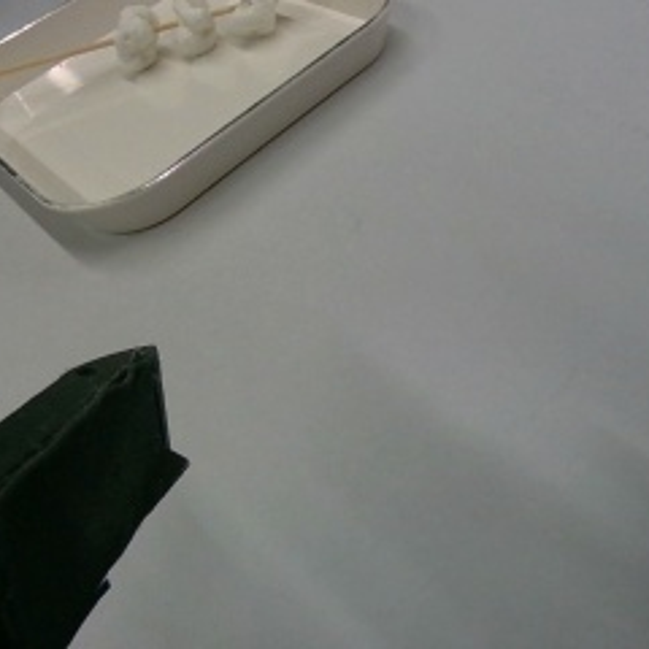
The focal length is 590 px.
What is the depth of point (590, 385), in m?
0.132
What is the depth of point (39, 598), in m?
0.061
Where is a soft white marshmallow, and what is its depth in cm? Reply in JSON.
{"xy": [136, 33], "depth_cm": 24.9}
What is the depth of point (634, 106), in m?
0.183
